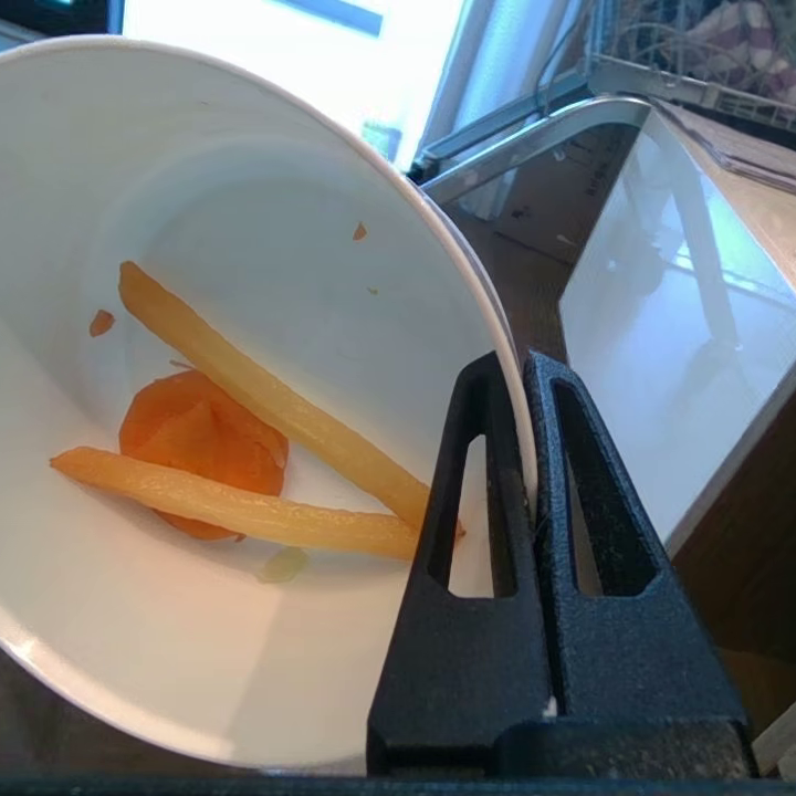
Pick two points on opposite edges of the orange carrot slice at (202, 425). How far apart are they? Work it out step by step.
Actual size ≈ 3.7 cm
Opposite edges: (132, 405), (287, 450)
Apparent size = sqrt((287 - 132)^2 + (450 - 405)^2) = 161 px
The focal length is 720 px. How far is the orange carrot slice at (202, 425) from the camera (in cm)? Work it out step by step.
Depth = focal length * actual size / apparent size = 720 * 3.7 / 161 = 16.5 cm
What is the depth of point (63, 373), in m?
0.16
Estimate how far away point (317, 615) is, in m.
0.16
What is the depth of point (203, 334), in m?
0.15
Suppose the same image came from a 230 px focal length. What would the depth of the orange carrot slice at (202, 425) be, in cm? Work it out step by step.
Depth = focal length * actual size / apparent size = 230 * 3.7 / 161 = 5.3 cm
